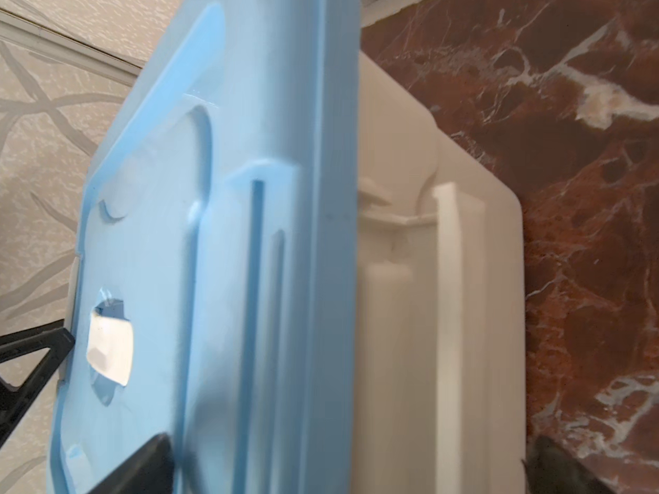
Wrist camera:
### Can you tell if the spot at pixel (620,404) is closer to the camera than the spot at pixel (248,188)? Return a boolean.
false

### how far is it the spot at pixel (620,404) to the spot at pixel (248,188)
Use cm.
19.3 cm

### Estimate depth: the spot at pixel (257,241). Use cm.
7.4 cm

### Could you estimate how far the spot at pixel (19,150) is from the camera? Use cm.
60.3 cm

### What's the camera depth reading for the spot at pixel (657,283)? Use cm.
15.5 cm

### Looking at this photo, would you say the spot at pixel (225,103) is nearer to the camera than the spot at pixel (609,242)? Return a boolean.
true

